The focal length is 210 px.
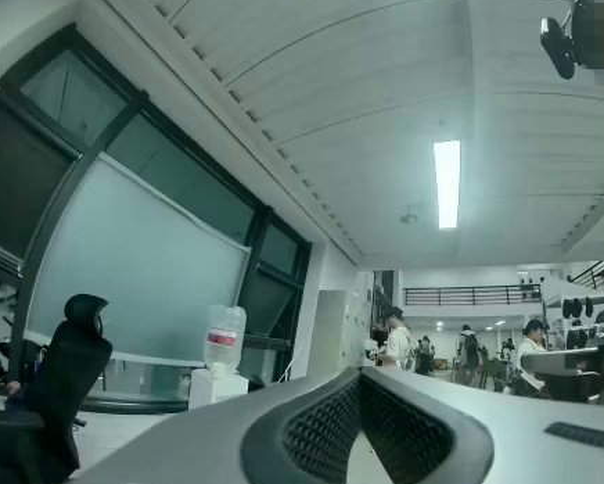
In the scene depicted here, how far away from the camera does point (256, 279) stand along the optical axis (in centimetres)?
241.8

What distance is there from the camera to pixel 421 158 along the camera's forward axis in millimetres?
1741

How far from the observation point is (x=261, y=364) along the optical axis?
8.294ft

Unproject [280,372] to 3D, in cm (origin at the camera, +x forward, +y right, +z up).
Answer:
(243.5, -34.1, -165.2)

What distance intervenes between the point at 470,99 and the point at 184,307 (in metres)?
2.75

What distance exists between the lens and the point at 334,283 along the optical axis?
3149 mm

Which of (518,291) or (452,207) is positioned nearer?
(452,207)

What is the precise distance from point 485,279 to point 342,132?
5.00 meters

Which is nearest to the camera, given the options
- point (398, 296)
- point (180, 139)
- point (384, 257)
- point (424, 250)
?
point (180, 139)

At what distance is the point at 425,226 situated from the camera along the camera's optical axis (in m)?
2.61

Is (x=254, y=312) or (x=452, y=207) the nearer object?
(x=452, y=207)

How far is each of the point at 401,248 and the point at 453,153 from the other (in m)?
2.35

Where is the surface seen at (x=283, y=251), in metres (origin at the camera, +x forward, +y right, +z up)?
(2.959, -0.262, -0.132)

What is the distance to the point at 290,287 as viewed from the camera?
111.60 inches

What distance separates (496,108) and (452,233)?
1.92 meters

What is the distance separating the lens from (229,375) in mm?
1248

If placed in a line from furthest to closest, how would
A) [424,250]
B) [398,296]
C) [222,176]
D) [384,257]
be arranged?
[398,296]
[384,257]
[424,250]
[222,176]

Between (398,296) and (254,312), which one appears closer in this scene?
(254,312)

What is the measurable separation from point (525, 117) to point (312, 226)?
2560mm

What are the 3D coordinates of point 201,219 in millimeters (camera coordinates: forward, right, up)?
(2013, -961, 221)

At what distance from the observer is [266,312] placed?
2607 mm

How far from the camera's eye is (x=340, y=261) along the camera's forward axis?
3.38 m

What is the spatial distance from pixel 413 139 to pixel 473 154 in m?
0.55
